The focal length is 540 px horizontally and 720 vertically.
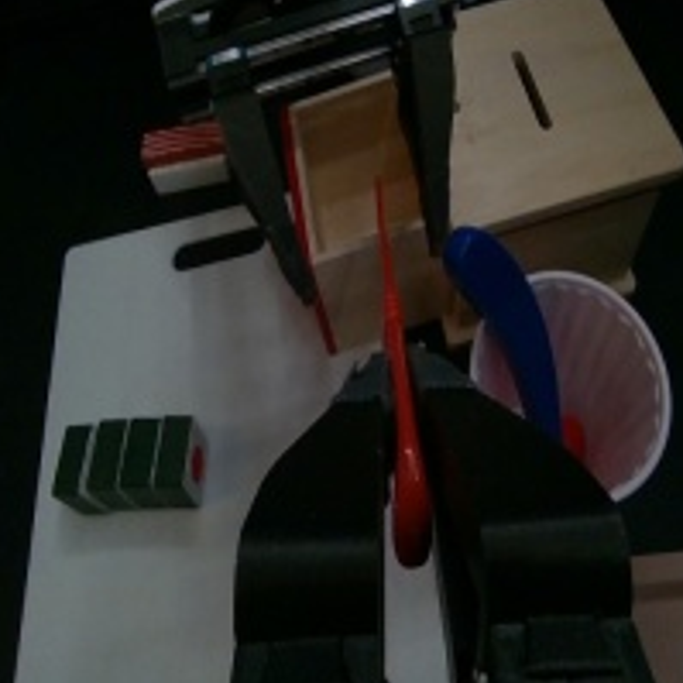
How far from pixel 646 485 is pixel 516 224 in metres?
0.16

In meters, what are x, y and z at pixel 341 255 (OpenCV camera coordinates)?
(0.000, -0.039, 0.327)

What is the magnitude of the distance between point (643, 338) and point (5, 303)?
0.48 m

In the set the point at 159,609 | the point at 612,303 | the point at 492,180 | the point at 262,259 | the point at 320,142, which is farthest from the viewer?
the point at 262,259

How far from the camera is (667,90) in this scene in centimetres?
46.8

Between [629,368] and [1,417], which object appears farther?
[1,417]

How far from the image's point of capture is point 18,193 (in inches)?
20.12

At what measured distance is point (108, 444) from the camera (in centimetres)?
36.3

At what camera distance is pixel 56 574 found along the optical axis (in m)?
0.37

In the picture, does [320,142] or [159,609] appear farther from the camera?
[320,142]

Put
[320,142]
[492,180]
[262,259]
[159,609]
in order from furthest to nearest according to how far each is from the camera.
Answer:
[262,259], [320,142], [159,609], [492,180]

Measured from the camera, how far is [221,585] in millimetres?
357

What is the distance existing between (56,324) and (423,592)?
0.33m

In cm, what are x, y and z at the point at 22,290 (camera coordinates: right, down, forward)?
(-27.1, -3.3, 46.9)

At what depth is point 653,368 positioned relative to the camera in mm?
259

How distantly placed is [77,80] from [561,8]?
0.48 meters

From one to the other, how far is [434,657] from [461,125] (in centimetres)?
24.7

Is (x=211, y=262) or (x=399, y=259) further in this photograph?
(x=211, y=262)

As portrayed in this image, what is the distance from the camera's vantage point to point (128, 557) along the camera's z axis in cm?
37.2

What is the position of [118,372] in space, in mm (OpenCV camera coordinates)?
(-173, 18, 427)

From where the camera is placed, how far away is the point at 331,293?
351 millimetres

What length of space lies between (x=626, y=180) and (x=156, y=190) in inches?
14.93

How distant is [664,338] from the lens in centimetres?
38.1
